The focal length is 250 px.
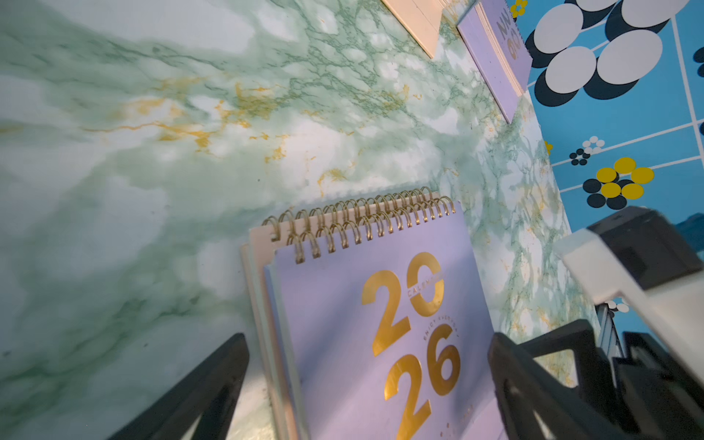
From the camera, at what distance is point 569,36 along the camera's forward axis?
1.598ft

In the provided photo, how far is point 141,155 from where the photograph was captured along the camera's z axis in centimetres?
10.2

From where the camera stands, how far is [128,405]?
3.45 inches

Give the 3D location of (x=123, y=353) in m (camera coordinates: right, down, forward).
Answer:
(-0.087, 0.050, 0.089)

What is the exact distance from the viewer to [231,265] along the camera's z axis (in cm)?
11.5

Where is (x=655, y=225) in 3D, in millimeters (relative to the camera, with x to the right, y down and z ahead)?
(135, 8, 114)

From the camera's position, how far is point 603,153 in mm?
485

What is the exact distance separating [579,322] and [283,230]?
224mm

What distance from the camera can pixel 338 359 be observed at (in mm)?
110

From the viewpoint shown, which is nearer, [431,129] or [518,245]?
[431,129]

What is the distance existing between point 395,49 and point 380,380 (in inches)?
9.58

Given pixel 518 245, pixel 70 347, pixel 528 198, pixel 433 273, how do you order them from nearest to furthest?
pixel 70 347 < pixel 433 273 < pixel 518 245 < pixel 528 198

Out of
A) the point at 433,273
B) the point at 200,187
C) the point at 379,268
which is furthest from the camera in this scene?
the point at 433,273

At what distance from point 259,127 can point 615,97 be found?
0.636 m

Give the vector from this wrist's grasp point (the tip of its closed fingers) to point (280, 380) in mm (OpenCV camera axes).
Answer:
(-35, 18, 8)

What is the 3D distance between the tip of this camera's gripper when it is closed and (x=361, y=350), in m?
0.027

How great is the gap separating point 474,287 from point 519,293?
0.502ft

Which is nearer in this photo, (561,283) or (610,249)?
(610,249)

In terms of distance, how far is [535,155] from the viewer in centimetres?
42.8

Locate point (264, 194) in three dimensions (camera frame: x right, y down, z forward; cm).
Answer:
(-5.3, -0.6, 13.1)

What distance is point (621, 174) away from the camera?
473 mm

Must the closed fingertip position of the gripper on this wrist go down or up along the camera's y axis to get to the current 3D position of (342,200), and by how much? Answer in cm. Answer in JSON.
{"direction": "up", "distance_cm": 5.5}

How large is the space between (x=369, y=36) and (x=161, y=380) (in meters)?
0.243

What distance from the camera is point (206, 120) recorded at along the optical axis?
0.120 meters

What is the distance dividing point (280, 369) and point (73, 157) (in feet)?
0.359

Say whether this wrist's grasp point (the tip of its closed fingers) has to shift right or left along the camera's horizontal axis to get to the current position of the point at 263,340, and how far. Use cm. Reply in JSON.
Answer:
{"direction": "left", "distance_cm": 4.6}

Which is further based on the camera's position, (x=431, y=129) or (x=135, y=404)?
(x=431, y=129)
